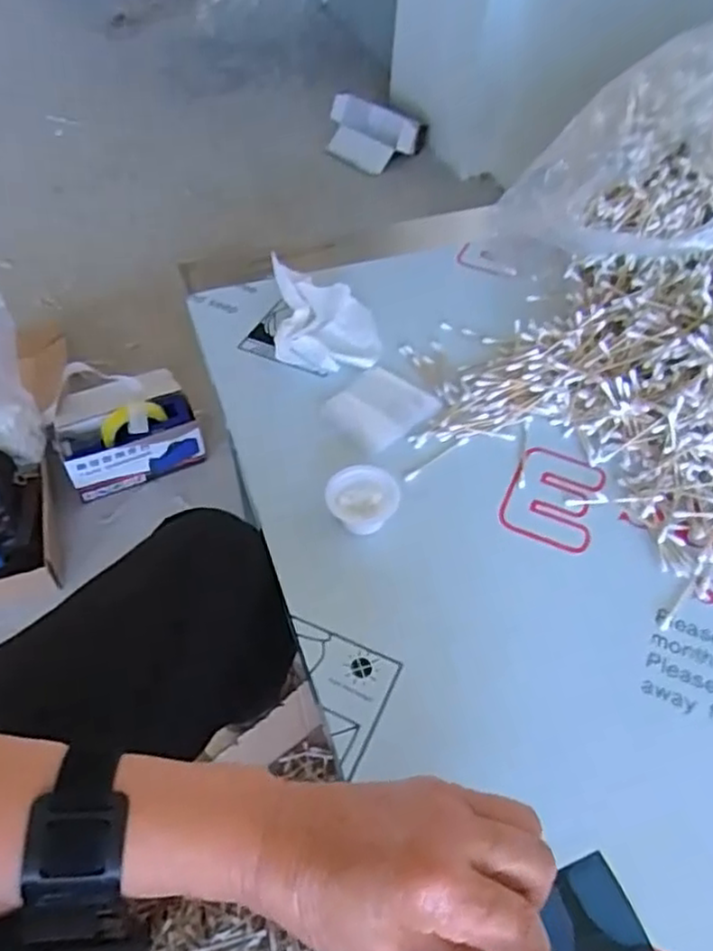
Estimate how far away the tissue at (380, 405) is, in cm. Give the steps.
Edges: (323, 410), (439, 403)
Physical size ~ 10.0 cm
Apparent size = sqrt((439 - 323)**2 + (410 - 403)**2) = 116 px
Focal length ~ 690 px
Distance from the camera = focal length * physical size / apparent size = 690 * 10.0 / 116 = 59.5 cm
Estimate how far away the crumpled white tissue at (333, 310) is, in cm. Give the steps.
Edges: (271, 254), (372, 366)
Physical size ~ 14.5 cm
Apparent size = sqrt((372 - 271)**2 + (366 - 254)**2) = 151 px
Distance from the camera = focal length * physical size / apparent size = 690 * 14.5 / 151 = 66.3 cm
